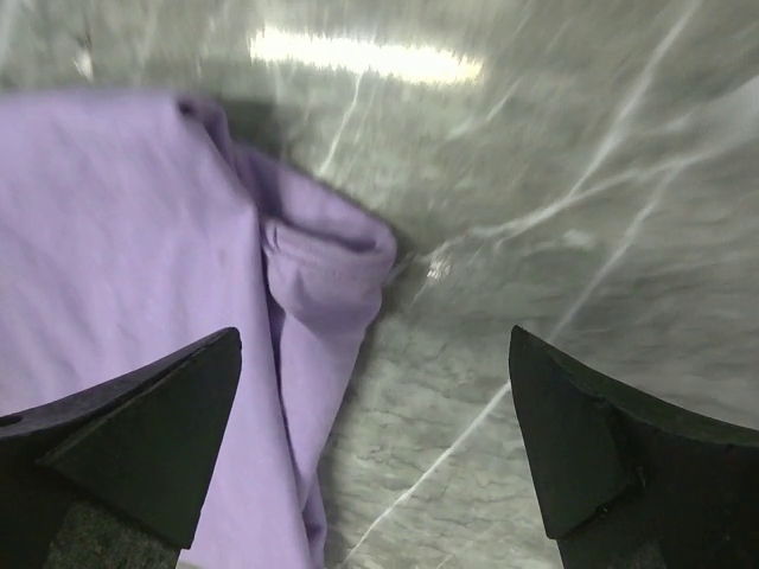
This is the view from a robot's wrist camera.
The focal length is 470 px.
### Along the line the hand is pointing, how far ahead of the fingertips does the wrinkled cloth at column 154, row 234 lie? No need to be exact.
2 in

### State whether the wrinkled cloth appears left or right of the gripper.
left

